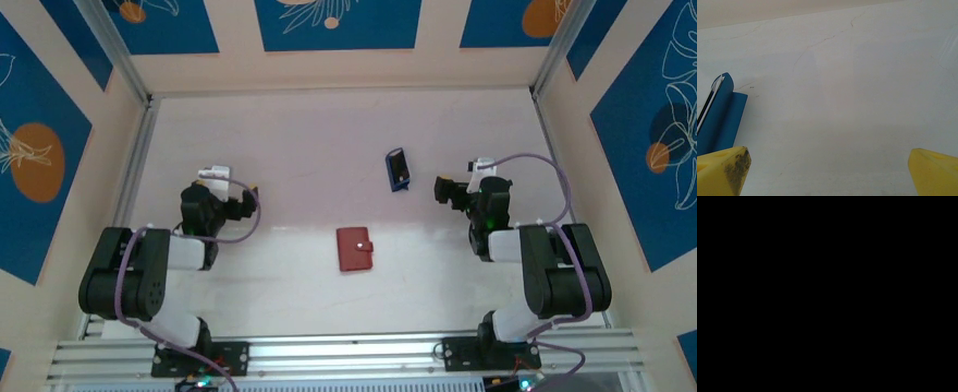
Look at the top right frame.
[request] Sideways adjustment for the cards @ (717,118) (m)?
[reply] Left by 0.126 m.
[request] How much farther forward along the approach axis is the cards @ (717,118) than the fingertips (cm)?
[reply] Approximately 8.1 cm.
